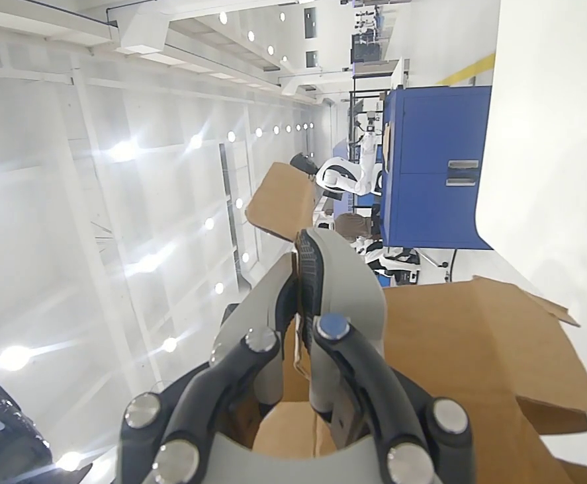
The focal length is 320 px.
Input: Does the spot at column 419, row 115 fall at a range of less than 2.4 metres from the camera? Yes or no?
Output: Yes
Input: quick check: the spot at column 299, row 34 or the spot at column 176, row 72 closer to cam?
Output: spot at column 176, row 72
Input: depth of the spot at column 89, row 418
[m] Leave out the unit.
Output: 3.57
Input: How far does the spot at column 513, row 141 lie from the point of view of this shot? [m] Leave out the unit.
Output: 0.51
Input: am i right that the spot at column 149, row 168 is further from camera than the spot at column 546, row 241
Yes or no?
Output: Yes
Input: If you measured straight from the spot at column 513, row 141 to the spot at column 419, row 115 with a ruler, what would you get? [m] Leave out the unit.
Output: 0.80
